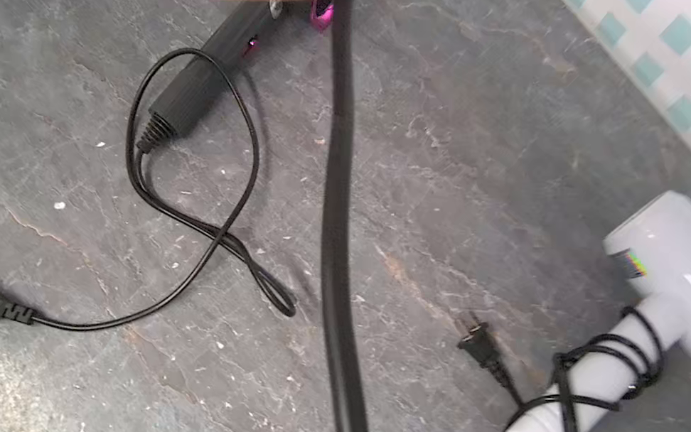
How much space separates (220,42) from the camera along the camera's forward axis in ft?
1.379

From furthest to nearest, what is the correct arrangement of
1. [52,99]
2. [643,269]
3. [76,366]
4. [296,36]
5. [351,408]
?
[296,36] → [52,99] → [643,269] → [76,366] → [351,408]

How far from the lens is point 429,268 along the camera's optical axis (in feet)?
1.317

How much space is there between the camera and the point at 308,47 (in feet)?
1.571

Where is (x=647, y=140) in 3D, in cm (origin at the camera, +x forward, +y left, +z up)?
(47.6, -30.3, 7.1)

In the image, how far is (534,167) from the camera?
0.450 m

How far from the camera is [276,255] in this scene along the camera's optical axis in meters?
0.393

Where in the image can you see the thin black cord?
[336, 198]

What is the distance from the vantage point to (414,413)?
0.355 metres

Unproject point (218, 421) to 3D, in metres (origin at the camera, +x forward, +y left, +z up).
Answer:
(0.340, 0.091, -0.138)

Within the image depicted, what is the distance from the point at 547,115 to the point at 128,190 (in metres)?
0.397

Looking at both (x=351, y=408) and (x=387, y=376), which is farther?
(x=387, y=376)

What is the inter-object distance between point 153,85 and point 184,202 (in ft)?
0.385

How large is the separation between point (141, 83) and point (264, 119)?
0.358 feet

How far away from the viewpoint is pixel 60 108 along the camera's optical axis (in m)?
0.426

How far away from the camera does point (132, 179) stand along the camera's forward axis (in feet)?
1.303

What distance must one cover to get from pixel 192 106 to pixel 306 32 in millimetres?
147

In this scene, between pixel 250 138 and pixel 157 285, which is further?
pixel 250 138
